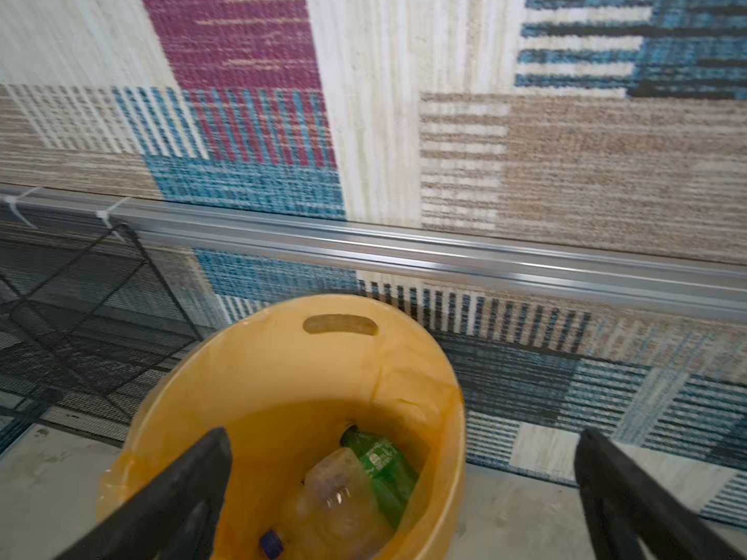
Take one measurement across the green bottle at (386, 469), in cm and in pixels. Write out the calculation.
Physical size ≈ 5.1 cm
Endpoints: (369, 480), (405, 458)
Size in pixels = sqrt((405 - 369)^2 + (480 - 458)^2) = 42 px
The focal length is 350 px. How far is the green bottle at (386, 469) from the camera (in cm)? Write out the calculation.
Depth = focal length * physical size / size in pixels = 350 * 5.1 / 42 = 42.5 cm
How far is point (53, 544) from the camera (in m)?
0.474
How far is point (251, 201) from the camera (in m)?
0.357
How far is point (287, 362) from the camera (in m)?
0.412
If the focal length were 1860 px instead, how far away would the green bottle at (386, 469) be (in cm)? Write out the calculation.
Depth = focal length * physical size / size in pixels = 1860 * 5.1 / 42 = 225.9 cm
